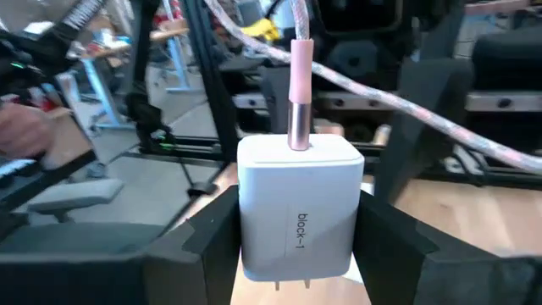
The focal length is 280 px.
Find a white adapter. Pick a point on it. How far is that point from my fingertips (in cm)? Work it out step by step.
Where the fingertips would meet: pixel (296, 197), depth ≈ 10.9 cm
White adapter: pixel (298, 185), depth ≈ 8.3 cm
Forward = object depth − fingertip depth = 8.3 − 10.9 = -2.6 cm
Right of the fingertips ≈ -0.2 cm
Down from the fingertips ≈ -0.8 cm
Total distance = √(forward² + right² + down²) = √((-2.6)² + (-0.2)² + (-0.8)²) = 2.7 cm
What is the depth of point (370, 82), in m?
0.170
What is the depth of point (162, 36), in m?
3.394
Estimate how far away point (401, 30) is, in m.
0.156
